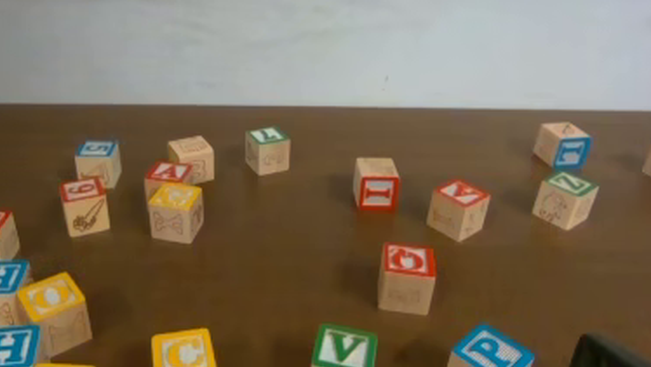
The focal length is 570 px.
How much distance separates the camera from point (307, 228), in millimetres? Point (307, 228) sits about 428 mm away.
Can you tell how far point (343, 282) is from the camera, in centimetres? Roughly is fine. I'd say 38 cm.
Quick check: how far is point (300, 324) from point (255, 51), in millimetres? I'd say 339 mm.
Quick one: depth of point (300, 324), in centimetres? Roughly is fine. 34 cm, roughly.
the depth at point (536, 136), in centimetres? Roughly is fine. The camera is 60 cm from point (536, 136).
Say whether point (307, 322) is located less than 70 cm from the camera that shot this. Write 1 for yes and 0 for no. 1
